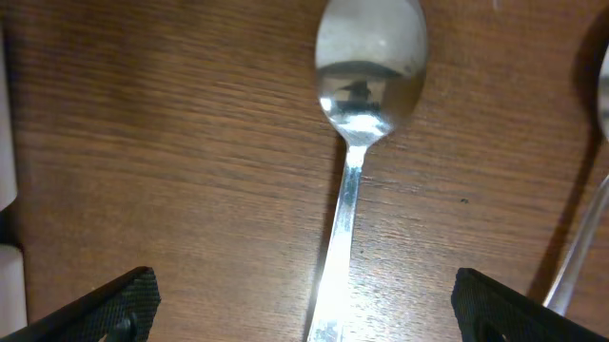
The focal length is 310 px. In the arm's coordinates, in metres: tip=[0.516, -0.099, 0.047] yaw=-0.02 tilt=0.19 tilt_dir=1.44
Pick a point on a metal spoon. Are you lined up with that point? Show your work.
Metal spoon: at (371, 55)
Spot straight below the gripper: (299, 217)
Gap right in the image ≈ 0.026 m
Gap up in the image ≈ 0.070 m
Image right, in the arm's axes = (cos(yaw), sin(yaw)) = (cos(-0.02), sin(-0.02)) = (1.000, -0.020)
Image up, in the arm's axes = (-sin(yaw), cos(yaw)) = (0.020, 1.000)
Move = gap right × image right + gap up × image up = 0.026 × (1.000, -0.020) + 0.070 × (0.020, 1.000) = (0.027, 0.069) m
Goal = tip + move = (0.516, -0.099) + (0.027, 0.069) = (0.543, -0.030) m
Length of the move = √(0.027² + 0.069²) = 0.074 m
Lined up (within 0.02 m)? 0.074 ≥ 0.02, so no
